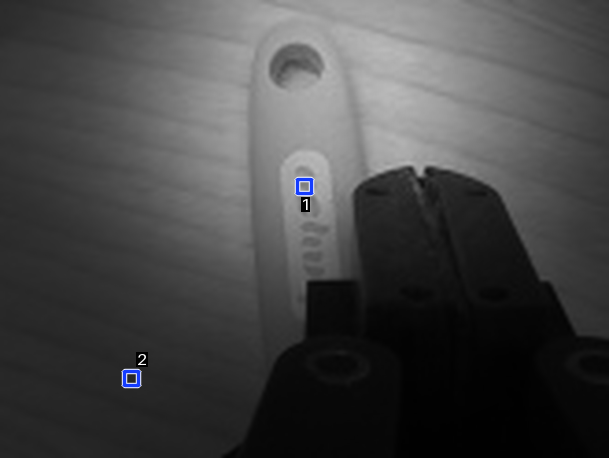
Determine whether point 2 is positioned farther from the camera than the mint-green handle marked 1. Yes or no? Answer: yes
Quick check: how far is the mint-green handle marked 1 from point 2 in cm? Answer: 4.4cm
